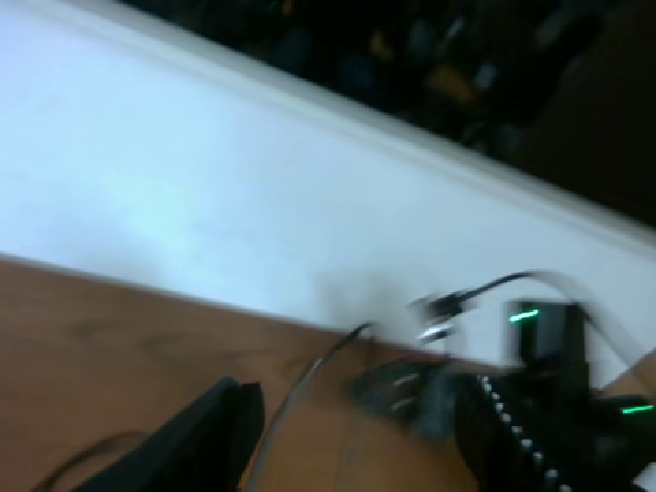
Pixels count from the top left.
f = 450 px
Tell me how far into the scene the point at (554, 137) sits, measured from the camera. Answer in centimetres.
71.8

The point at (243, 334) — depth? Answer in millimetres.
722

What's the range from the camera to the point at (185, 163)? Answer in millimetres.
579

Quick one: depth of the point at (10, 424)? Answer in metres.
0.508

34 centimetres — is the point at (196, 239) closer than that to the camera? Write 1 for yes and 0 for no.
0

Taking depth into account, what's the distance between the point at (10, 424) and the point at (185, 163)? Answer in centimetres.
35.1

